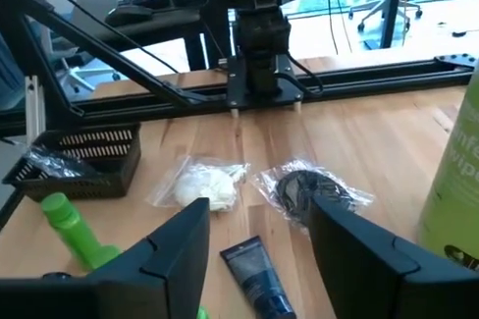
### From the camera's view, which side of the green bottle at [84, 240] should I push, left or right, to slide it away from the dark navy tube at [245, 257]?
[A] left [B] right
B

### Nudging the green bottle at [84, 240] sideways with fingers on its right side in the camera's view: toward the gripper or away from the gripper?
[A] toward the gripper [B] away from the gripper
B

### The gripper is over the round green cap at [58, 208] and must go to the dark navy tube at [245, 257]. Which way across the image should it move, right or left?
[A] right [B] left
A

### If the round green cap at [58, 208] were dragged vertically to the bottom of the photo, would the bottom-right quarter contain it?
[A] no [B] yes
A

